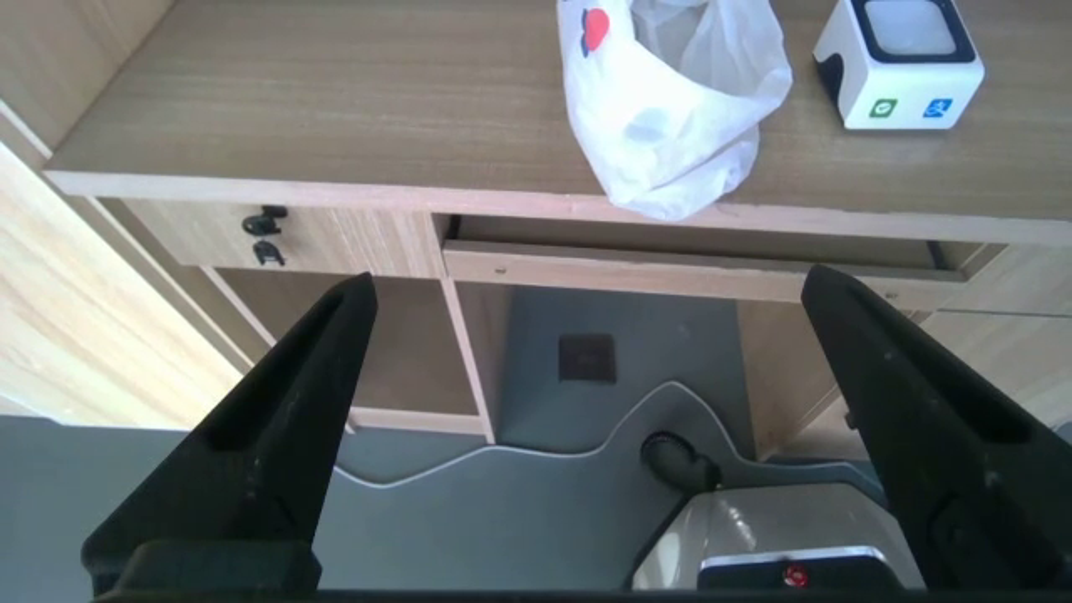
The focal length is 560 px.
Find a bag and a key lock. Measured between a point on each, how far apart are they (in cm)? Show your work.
Bag: pixel (664, 91), depth ≈ 34.8 cm
Key lock: pixel (258, 225), depth ≈ 49.5 cm
Difference in the image plane ≈ 33.3 cm
Depth difference = 49.5 − 34.8 = 14.7 cm
Distance = √(difference in the image plane² + depth difference²) = √(33.3² + 14.7²) = 36.4 cm
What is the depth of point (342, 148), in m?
0.48
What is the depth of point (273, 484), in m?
0.08
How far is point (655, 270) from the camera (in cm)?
54.6
